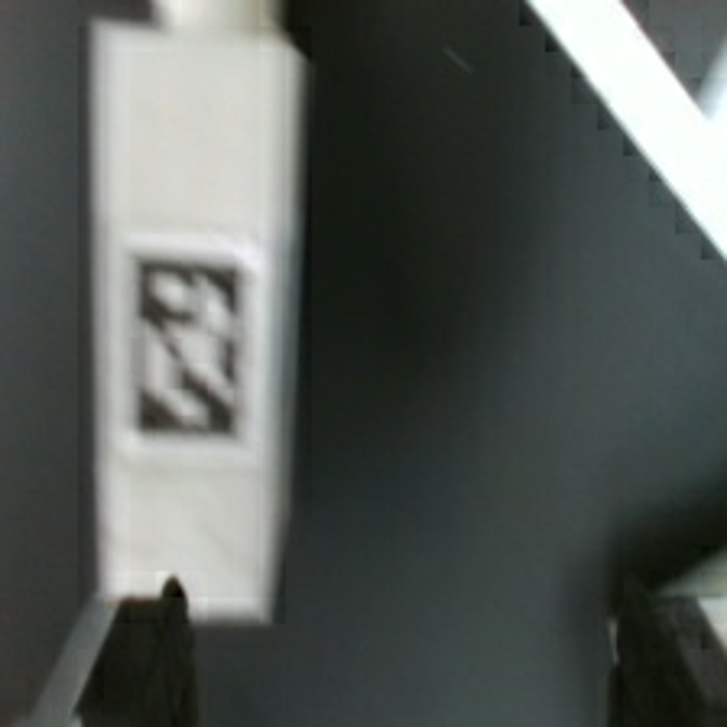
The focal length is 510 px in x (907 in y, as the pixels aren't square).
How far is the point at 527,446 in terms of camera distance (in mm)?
137

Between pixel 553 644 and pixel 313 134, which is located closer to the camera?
pixel 313 134

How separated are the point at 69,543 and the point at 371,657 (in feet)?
0.27

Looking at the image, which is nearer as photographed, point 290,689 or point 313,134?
point 313,134

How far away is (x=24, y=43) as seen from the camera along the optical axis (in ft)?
0.39

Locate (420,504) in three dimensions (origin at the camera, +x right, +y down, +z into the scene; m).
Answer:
(0.014, 0.022, 0.138)

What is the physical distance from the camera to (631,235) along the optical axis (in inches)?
5.13

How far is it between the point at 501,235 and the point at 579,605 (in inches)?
2.58

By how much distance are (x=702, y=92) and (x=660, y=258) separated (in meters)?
0.02

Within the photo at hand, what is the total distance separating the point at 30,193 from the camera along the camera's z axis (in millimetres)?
123

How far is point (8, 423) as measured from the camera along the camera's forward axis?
12.9 cm

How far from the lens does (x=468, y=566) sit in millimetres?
141

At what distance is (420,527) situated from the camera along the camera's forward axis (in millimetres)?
139

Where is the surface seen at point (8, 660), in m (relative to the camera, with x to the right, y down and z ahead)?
(-0.098, 0.046, 0.139)

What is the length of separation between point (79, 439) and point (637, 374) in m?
0.15

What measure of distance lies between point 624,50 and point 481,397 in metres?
0.06

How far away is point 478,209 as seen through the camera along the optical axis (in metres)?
0.13

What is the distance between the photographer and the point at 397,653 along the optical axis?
0.14 m

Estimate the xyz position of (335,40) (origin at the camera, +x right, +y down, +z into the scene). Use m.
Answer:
(-0.008, -0.041, 0.119)

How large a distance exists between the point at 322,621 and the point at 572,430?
74mm
